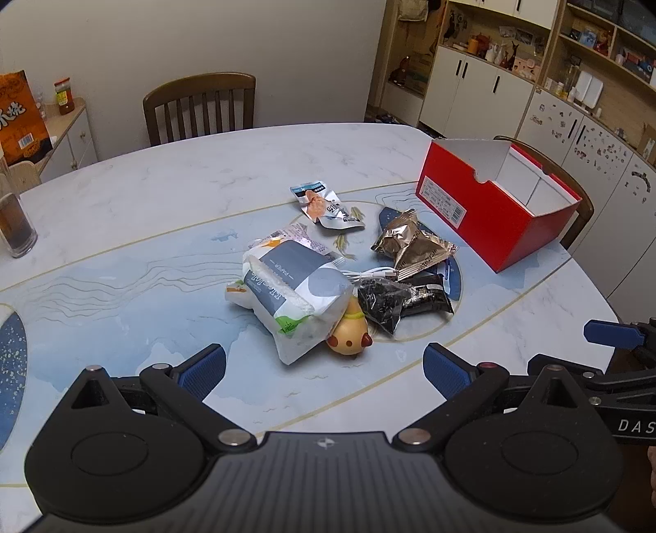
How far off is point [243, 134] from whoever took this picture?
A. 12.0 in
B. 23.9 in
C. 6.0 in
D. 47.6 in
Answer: B.
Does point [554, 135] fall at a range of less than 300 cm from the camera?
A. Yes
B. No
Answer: A.
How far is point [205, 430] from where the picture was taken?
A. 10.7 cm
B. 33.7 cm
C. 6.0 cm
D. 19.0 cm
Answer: C.
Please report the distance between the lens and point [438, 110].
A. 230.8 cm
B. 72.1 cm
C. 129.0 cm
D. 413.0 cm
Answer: A.
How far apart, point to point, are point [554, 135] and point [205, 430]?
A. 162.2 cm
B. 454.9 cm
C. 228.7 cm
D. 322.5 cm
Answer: C.
